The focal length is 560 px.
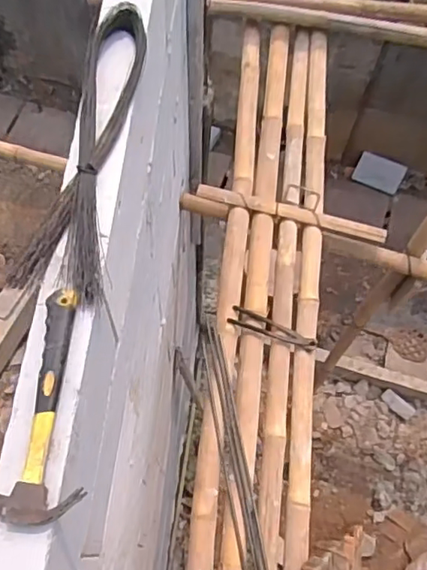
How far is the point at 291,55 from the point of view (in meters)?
1.955

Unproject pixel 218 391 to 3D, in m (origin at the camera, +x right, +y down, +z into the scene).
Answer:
(0.010, 0.273, 1.392)

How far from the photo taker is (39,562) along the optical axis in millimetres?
518

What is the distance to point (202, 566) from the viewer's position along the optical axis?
4.018ft

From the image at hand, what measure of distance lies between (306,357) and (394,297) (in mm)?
570

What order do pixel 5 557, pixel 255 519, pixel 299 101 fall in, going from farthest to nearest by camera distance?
pixel 299 101
pixel 255 519
pixel 5 557

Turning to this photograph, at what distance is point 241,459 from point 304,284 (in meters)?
0.522

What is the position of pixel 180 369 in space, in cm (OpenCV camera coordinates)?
(-13.8, 35.6, 228.7)

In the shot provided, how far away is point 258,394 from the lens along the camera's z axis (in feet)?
4.698

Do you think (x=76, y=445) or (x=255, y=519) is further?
(x=255, y=519)

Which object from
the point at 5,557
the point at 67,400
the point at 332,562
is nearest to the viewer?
the point at 5,557

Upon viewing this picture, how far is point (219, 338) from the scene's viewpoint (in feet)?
4.808

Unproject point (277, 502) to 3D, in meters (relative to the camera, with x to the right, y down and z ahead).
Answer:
(0.151, 0.517, 1.293)

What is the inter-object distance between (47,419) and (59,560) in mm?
162

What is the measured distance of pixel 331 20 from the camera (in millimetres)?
2027

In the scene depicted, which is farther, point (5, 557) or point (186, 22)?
point (186, 22)

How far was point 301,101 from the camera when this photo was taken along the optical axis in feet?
6.148

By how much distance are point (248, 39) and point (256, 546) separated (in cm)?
159.4

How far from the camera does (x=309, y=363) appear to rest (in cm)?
146.5

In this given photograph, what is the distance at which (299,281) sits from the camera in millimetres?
1589

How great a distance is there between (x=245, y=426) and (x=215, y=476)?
0.476ft

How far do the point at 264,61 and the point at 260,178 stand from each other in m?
0.462

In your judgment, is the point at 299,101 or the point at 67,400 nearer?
the point at 67,400
